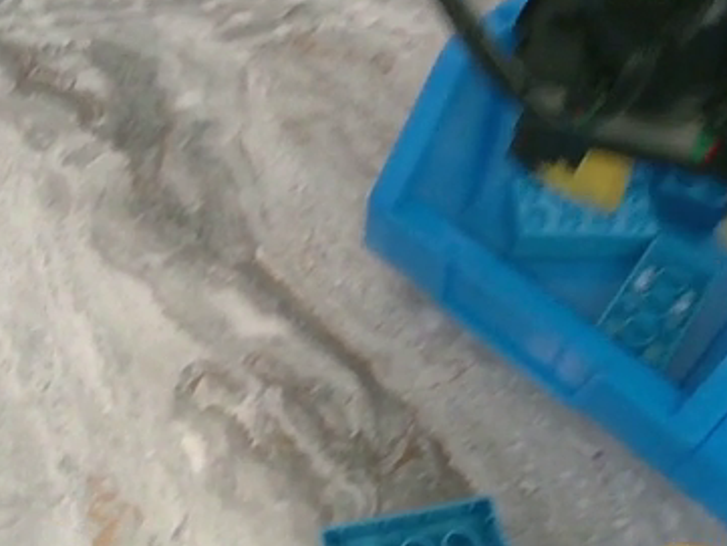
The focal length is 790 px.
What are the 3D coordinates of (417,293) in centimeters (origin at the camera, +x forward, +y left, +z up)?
(35.6, -2.5, -0.9)

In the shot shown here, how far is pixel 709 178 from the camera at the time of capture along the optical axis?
0.223m

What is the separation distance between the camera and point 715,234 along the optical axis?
37.8 cm

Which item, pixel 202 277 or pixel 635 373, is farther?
pixel 202 277

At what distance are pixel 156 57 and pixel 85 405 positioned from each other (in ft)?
0.677

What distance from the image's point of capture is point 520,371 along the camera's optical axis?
33.8cm

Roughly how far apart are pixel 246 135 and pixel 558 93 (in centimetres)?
20.8

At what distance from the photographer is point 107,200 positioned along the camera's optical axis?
0.374 meters

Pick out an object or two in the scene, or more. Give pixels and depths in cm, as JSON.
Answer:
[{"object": "containers", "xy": [530, 313], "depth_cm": 29.0}]

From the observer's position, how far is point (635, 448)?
29.2cm

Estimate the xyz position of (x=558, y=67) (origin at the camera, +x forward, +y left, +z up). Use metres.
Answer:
(0.236, -0.058, 0.061)

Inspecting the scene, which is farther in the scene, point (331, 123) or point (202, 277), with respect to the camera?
point (331, 123)

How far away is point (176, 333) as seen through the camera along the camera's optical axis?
1.105 ft

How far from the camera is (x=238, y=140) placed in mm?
401

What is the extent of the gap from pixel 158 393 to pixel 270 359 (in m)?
0.048

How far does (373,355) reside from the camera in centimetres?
33.7

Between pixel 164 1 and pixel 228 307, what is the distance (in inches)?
8.37
